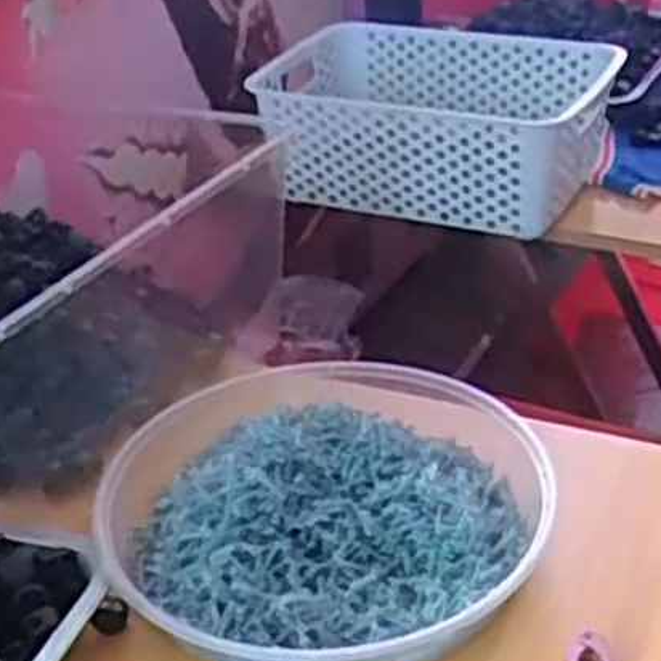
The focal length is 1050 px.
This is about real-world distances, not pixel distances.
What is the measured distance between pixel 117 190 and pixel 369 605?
60.1cm

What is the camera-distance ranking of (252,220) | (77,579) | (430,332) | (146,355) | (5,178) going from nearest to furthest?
1. (77,579)
2. (146,355)
3. (5,178)
4. (252,220)
5. (430,332)

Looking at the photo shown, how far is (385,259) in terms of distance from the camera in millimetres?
1538

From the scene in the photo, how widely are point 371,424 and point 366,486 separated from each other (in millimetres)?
36

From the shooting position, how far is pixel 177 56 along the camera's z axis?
1.020 metres

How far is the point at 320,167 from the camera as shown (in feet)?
3.198

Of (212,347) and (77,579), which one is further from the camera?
(212,347)

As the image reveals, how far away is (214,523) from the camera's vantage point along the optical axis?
0.492 m

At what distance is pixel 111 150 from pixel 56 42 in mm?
106

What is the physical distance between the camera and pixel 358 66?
1.113 meters

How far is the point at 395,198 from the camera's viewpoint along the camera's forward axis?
960 millimetres

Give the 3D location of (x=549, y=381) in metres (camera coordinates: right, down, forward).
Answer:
(0.344, 0.081, 1.632)

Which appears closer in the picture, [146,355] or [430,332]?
[146,355]

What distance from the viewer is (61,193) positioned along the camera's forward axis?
0.917 m

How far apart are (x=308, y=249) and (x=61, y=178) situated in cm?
63.3

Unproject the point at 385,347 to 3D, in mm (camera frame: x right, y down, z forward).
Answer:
(89, 29, 1667)

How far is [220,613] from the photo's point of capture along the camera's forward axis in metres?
0.465

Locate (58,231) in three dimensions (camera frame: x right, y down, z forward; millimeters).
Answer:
(-190, -67, 754)

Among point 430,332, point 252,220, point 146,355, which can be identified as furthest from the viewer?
point 430,332

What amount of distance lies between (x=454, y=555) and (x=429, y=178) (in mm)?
502

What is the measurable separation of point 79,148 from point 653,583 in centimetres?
63.5

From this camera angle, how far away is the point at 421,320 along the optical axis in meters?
1.621

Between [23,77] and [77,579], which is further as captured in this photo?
[23,77]
